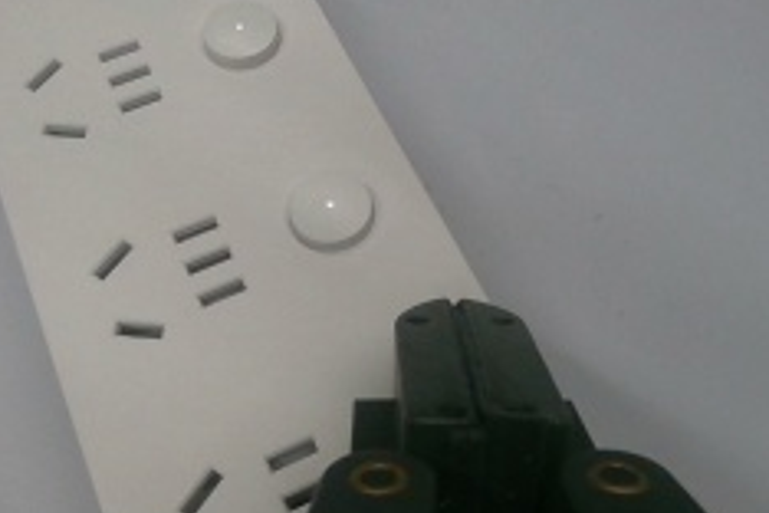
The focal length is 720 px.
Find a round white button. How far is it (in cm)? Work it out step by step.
Position in the image: (241, 24)
Edges: (205, 34), (280, 34)
Apparent size = 280 − 205 = 75 px
Real size ≈ 1.4 cm
Depth = focal length × real size / apparent size = 720 × 1.4 / 75 = 13.4 cm
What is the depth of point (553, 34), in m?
0.178
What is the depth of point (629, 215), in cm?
15.9
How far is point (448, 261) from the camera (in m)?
0.120
